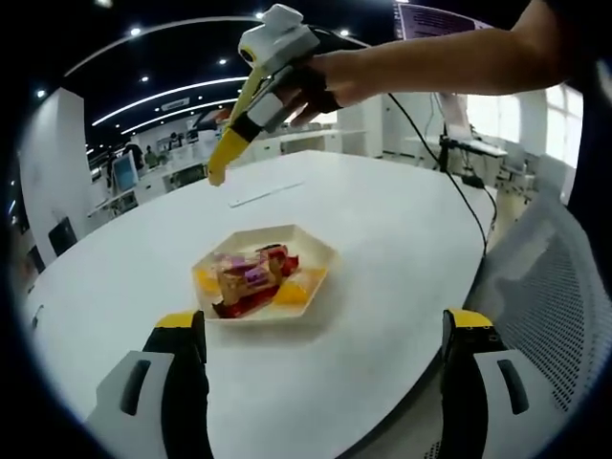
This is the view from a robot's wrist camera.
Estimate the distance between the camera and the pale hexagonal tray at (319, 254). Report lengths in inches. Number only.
12.3
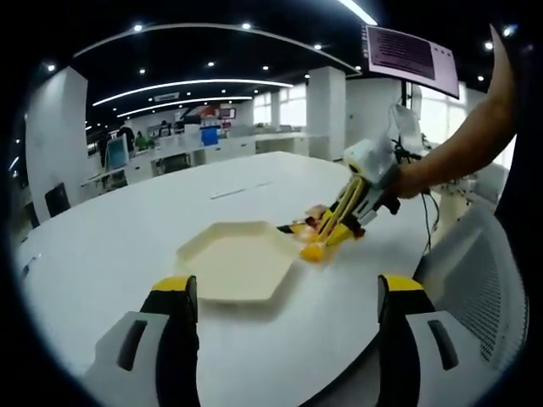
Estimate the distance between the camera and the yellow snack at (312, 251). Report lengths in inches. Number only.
12.1
